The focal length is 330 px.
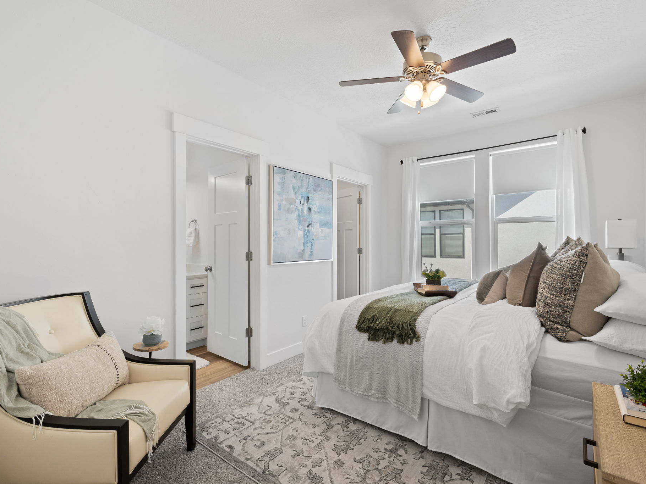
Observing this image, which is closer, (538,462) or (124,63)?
(538,462)

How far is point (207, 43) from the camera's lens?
2.53 m

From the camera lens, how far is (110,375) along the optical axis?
5.34ft

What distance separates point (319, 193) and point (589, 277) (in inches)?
105

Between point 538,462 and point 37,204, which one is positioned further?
point 37,204

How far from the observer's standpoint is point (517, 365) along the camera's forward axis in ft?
4.78

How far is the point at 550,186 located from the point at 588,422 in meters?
3.11

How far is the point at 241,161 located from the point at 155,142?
3.02 feet

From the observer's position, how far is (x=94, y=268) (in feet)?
7.05

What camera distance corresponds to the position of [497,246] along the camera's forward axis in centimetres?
402

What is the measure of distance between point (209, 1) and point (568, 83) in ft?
10.1

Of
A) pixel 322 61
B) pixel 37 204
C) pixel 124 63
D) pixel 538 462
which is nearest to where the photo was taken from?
pixel 538 462

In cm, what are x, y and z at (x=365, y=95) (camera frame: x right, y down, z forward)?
(43, -147, 329)

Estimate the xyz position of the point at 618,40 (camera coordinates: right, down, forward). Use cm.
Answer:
(215, -147, 231)

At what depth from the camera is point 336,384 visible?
2.15 m

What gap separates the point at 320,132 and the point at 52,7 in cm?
243

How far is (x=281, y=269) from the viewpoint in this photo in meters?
3.39

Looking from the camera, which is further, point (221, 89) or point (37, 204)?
point (221, 89)

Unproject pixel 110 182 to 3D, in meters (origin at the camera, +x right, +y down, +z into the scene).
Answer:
(-1.38, -0.39, 2.21)

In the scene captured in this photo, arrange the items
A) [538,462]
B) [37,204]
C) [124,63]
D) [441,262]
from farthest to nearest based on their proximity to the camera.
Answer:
[441,262], [124,63], [37,204], [538,462]

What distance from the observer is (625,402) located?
1.05 metres

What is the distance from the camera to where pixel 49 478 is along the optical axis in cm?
120

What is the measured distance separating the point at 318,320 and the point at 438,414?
0.93m
